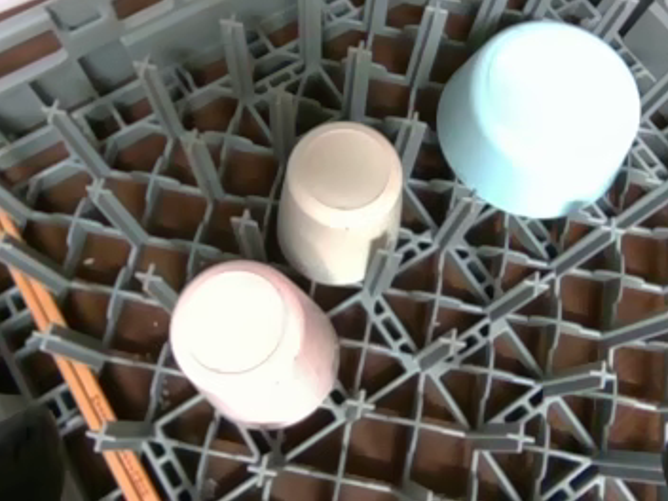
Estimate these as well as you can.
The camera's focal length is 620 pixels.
Estimate how far from the lens point (651, 221) is. Answer in inches. Leave out the unit. Answer: 15.6
Work out how far point (300, 152) is from the camera's viewpoint. Answer in inches. Leave out the unit. Answer: 12.0
please estimate depth for point (279, 160)
Answer in inches. Leave out the unit. Answer: 15.7
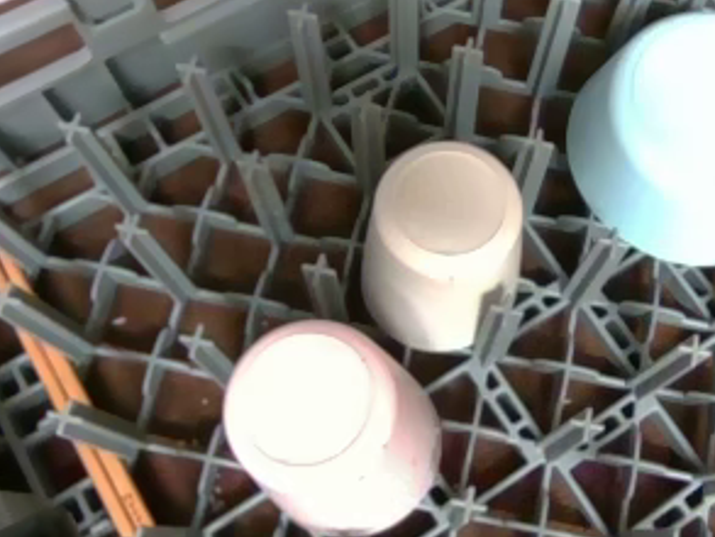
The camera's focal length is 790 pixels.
Estimate how far from the lens point (118, 516) is. Answer in inches. Leave out the unit. Answer: 13.9
Work out how far point (603, 98) is from the camera's viewpoint. Answer in inches. Leave out the unit. Answer: 13.2
please estimate depth for point (398, 130)
Answer in inches. Leave out the unit. Answer: 16.5
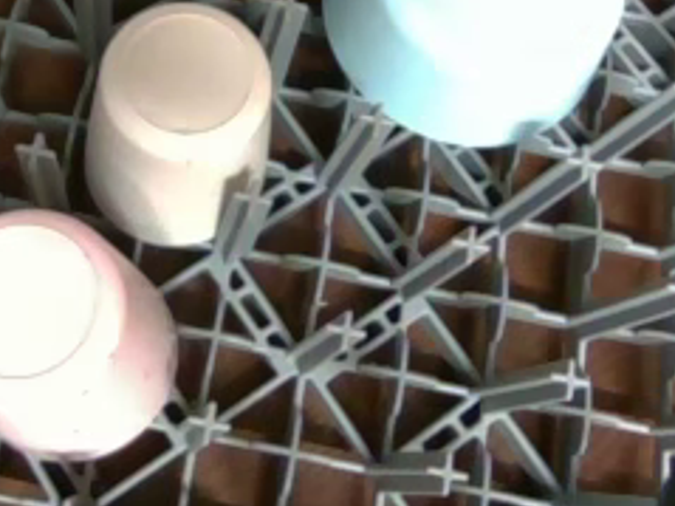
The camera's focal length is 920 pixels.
Estimate how far from the lens point (345, 354) is. Answer in inches. Leave out the unit. Answer: 15.0
Work out how far point (506, 74) is from the camera's viewpoint. Answer in inches. Leave out the unit. Answer: 13.5
please estimate depth for point (554, 315)
Answer in inches. Leave out the unit. Answer: 16.0
